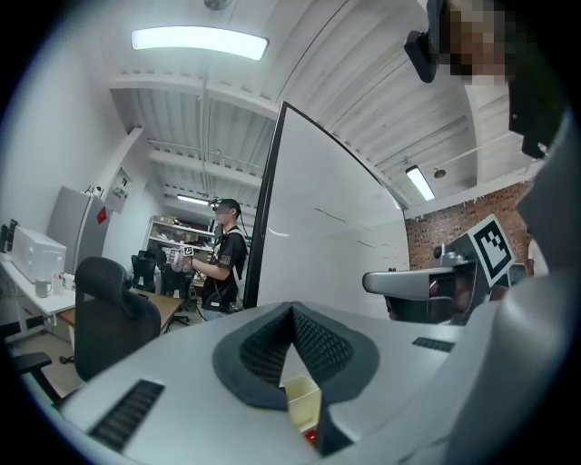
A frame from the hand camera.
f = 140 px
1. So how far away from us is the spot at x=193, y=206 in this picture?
394.9 cm
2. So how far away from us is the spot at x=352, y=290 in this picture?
37.3 cm
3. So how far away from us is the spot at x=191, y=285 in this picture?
199.7 cm
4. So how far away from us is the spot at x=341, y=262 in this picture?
36.5 cm
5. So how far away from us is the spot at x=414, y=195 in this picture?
286.2 cm
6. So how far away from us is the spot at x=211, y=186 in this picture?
336.8 cm
